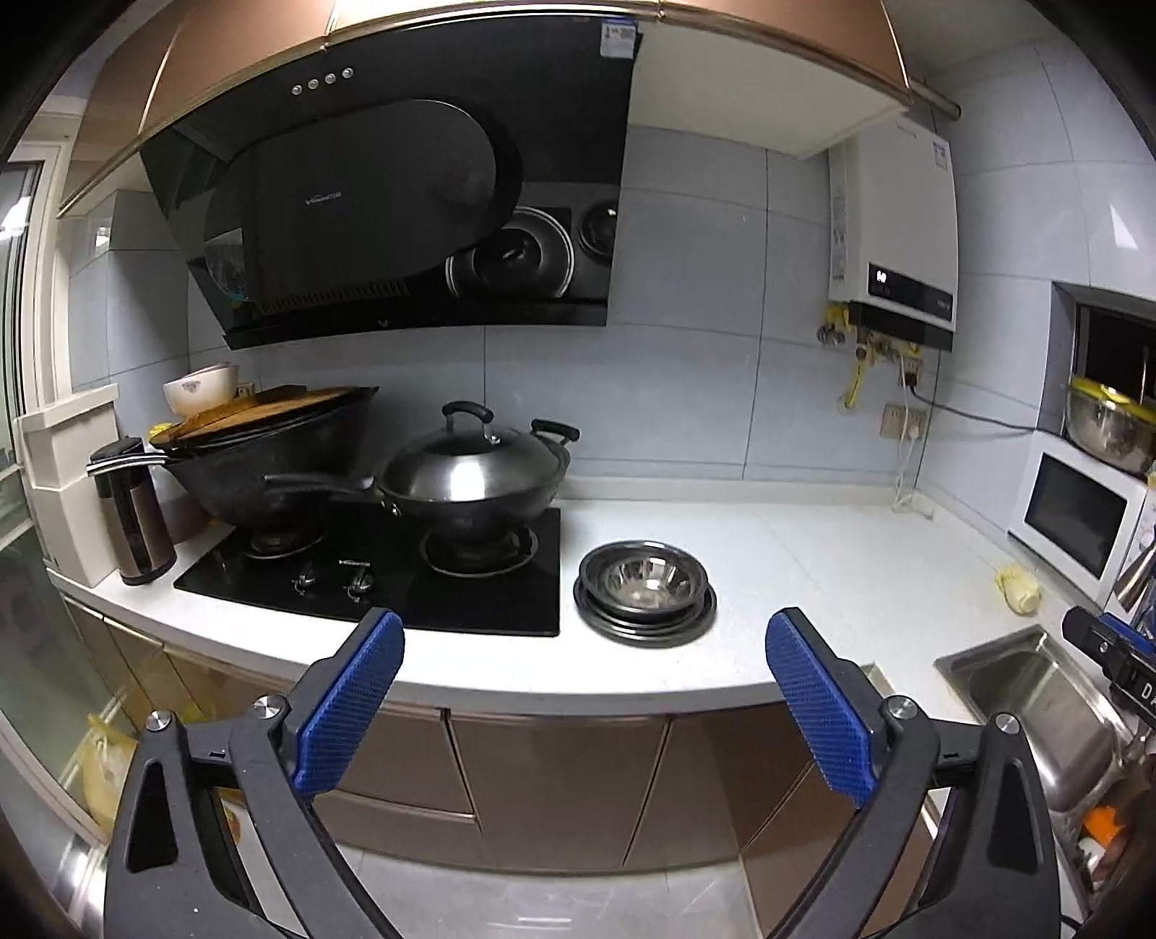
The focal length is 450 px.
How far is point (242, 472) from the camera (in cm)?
50.4
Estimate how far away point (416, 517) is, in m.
0.584
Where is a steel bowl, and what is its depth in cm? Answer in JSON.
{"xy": [644, 581], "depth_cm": 63.1}
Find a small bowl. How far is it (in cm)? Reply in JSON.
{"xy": [202, 389], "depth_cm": 56.5}
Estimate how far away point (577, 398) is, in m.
0.903
